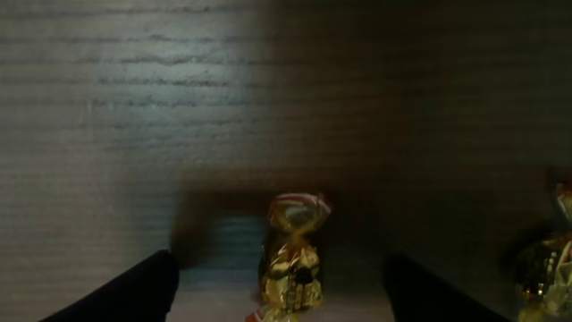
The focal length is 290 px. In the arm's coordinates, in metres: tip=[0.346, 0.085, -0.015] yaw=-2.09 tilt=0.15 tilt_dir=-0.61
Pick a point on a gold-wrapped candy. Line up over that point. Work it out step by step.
Gold-wrapped candy: at (293, 259)
Spot straight below the gripper: (285, 253)
Offset right in the picture ≈ 0.002 m
Offset up in the picture ≈ 0.008 m, after correcting for the viewing angle (in raw pixels, the point is below the landing spot)
Picture right, in the arm's axes = (cos(yaw), sin(yaw)) = (cos(-2.09), sin(-2.09)) = (-0.496, -0.868)
Picture up, in the arm's axes = (-sin(yaw), cos(yaw)) = (0.868, -0.496)
Move = offset right · picture right + offset up · picture up = 0.002 · (-0.496, -0.868) + 0.008 · (0.868, -0.496) = (0.006, -0.006) m
Target = tip + move = (0.346, 0.085) + (0.006, -0.006) = (0.352, 0.079) m
Distance to move = √(0.006² + (-0.006)²) = 0.008 m
Lined up before moving (within 0.02 m)? 0.008 < 0.02, so yes
